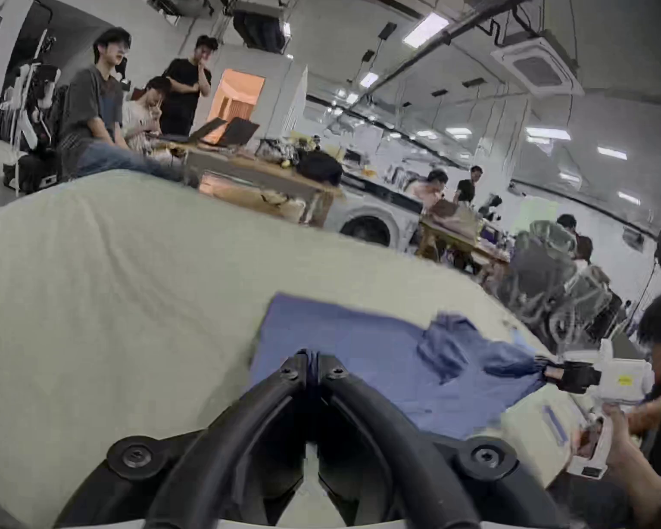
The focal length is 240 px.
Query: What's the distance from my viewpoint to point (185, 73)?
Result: Approximately 144 cm
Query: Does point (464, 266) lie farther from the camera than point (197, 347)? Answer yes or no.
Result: Yes
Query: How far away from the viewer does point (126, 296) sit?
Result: Approximately 30 cm
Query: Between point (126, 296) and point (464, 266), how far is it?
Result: Approximately 468 cm
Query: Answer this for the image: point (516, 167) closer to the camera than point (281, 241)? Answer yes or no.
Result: No
